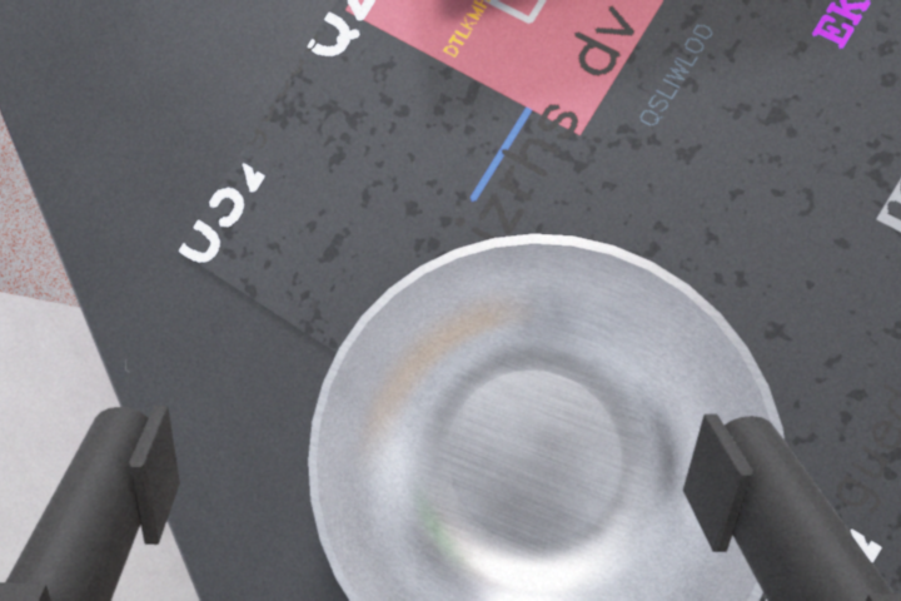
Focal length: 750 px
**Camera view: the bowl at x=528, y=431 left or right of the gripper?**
Right.

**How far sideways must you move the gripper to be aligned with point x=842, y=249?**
Right: 17.1 cm.

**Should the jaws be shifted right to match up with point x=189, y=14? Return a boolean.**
False

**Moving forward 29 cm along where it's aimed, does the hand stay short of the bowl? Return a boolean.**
False

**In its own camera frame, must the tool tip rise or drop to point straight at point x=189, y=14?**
Up.

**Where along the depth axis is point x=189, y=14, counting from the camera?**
35.4 cm.

